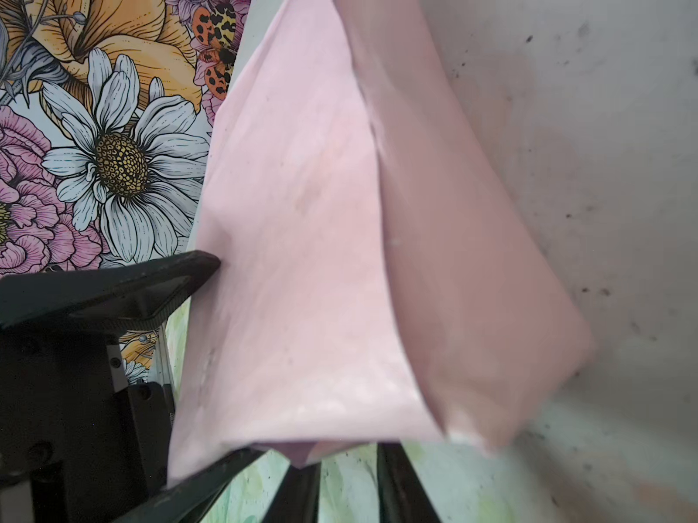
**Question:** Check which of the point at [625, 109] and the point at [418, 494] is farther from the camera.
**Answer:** That's the point at [625, 109].

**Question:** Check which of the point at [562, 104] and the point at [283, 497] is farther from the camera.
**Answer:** That's the point at [562, 104].

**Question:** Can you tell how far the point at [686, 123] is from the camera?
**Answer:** 3.2 in.

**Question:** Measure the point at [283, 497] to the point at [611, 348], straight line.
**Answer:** My estimate is 3.8 in.

